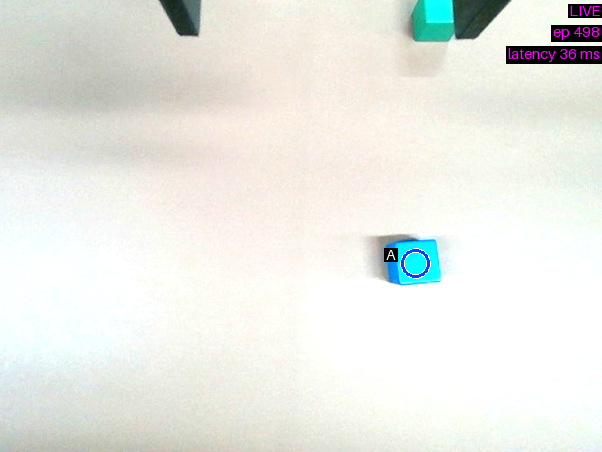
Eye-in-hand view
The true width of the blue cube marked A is 0.060 m.
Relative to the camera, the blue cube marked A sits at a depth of 0.488 m.
